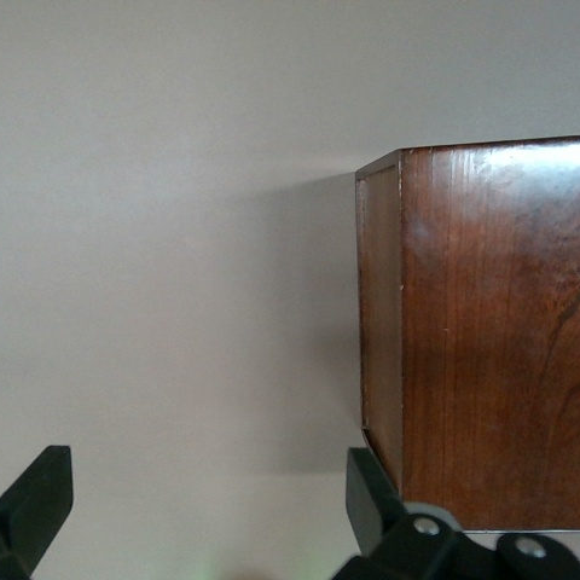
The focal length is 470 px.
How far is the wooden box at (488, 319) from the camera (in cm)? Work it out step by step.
Physical size ≈ 33.5 cm
Endpoints: (488, 144), (488, 528)
Size in the image = 528 − 144 = 384 px
Distance = focal length × physical size ÷ size in the image = 470 × 33.5 ÷ 384 = 41.0 cm
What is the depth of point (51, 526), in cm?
13.2
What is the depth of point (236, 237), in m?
0.60
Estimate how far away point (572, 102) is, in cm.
54.6
